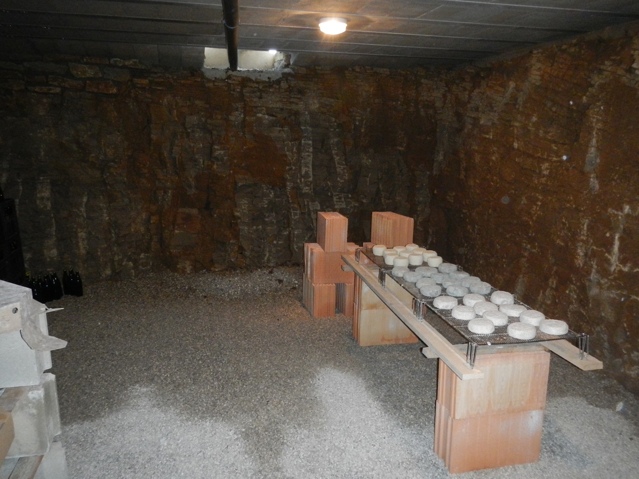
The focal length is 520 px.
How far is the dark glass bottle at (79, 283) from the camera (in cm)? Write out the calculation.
Opposite edges: (78, 271), (79, 296)
True span: about 26.8 cm
Span in pixels = sqrt((79 - 78)^2 + (296 - 271)^2) = 25 px
Distance = focal length * true span / span in pixels = 520 * 26.8 / 25 = 557.4 cm
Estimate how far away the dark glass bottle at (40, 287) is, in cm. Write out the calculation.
Opposite edges: (38, 275), (42, 302)
True span: about 27.8 cm
Span in pixels = sqrt((42 - 38)^2 + (302 - 275)^2) = 27 px
Distance = focal length * true span / span in pixels = 520 * 27.8 / 27 = 535.4 cm
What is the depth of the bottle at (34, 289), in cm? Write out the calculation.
Opposite edges: (33, 277), (41, 302)
True span: about 25.2 cm
Span in pixels = sqrt((41 - 33)^2 + (302 - 277)^2) = 26 px
Distance = focal length * true span / span in pixels = 520 * 25.2 / 26 = 504.0 cm
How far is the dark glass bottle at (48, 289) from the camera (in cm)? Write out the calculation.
Opposite edges: (46, 274), (49, 301)
True span: about 27.3 cm
Span in pixels = sqrt((49 - 46)^2 + (301 - 274)^2) = 27 px
Distance = focal length * true span / span in pixels = 520 * 27.3 / 27 = 525.8 cm
